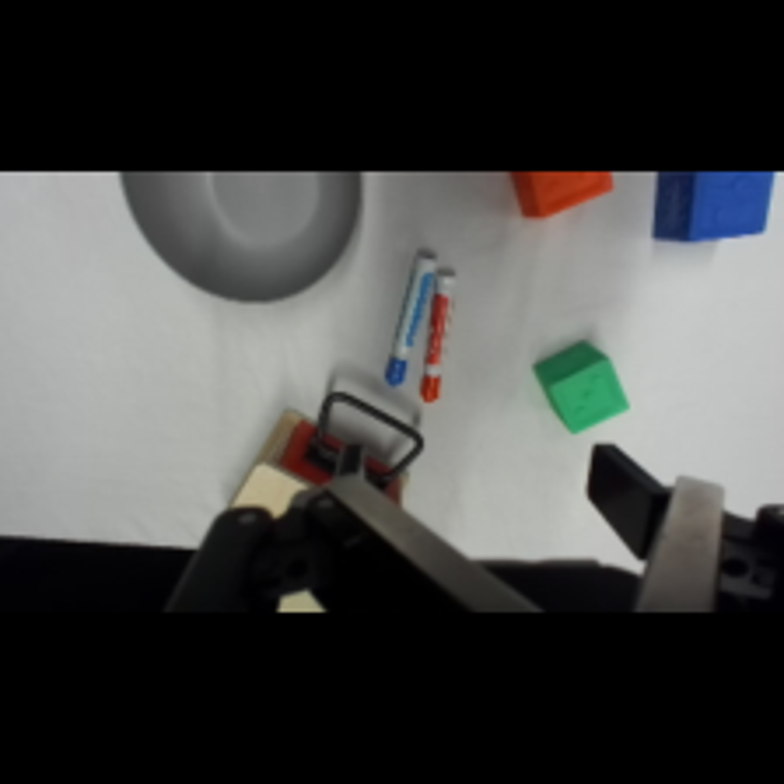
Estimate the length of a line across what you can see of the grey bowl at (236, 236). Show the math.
True span ≈ 15.6 cm
Edge pixels: (148, 236), (348, 236)
Apparent span = 348 - 148 = 200 px
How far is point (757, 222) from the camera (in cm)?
31.2
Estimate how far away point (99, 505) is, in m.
0.48
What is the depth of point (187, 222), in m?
0.35
